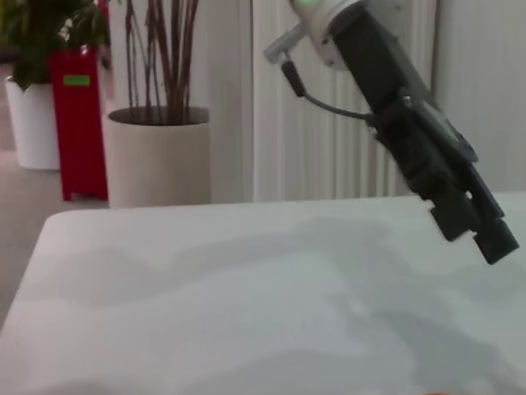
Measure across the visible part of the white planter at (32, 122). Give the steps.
Real size: about 31.2 cm
Edges: (29, 89), (37, 169)
Size in pixels = sqrt((37 - 29)^2 + (169 - 89)^2) = 80 px
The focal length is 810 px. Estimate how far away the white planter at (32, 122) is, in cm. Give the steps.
Distance from the camera = focal length * real size / size in pixels = 810 * 31.2 / 80 = 315.9 cm
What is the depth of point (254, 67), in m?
1.635
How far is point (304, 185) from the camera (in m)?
1.717
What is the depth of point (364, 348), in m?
0.550
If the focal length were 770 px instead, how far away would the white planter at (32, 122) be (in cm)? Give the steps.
Distance from the camera = focal length * real size / size in pixels = 770 * 31.2 / 80 = 300.3 cm
